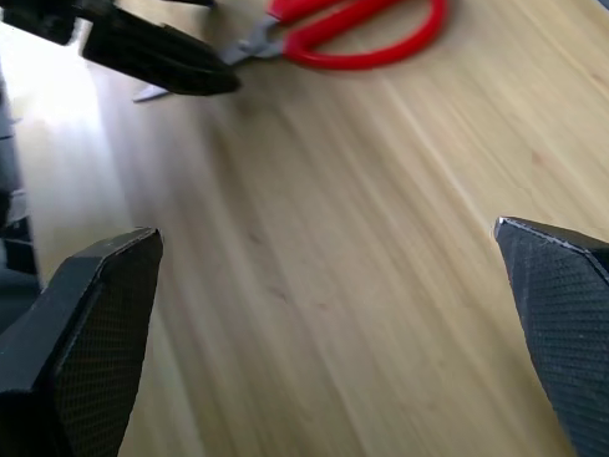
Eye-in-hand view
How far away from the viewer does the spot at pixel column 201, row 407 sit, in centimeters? About 18.9 centimeters
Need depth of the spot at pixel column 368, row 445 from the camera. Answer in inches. About 6.8 inches
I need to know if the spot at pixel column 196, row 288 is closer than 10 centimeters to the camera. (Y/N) N
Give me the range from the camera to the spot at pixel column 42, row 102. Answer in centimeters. About 26.7 centimeters
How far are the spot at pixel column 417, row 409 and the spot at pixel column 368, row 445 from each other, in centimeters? About 2.1 centimeters
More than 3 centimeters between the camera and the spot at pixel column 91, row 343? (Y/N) Y
